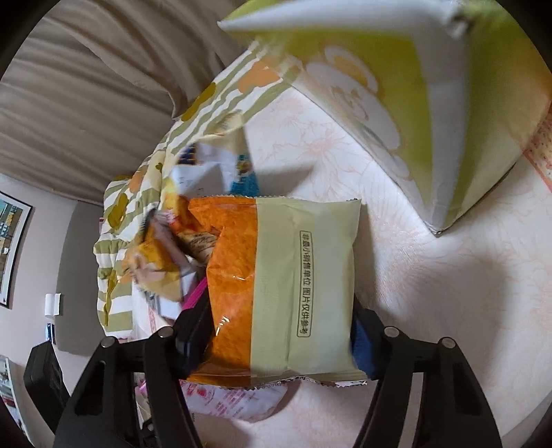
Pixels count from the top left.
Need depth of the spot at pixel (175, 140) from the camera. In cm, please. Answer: around 89.2 centimeters
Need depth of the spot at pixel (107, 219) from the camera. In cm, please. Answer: around 95.9 centimeters
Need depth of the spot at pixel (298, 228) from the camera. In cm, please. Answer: around 9.9 centimeters
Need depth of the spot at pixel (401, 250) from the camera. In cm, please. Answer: around 11.1 centimeters
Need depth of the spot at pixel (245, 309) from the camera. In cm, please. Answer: around 8.3 centimeters
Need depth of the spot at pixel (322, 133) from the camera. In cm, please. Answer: around 17.2 centimeters
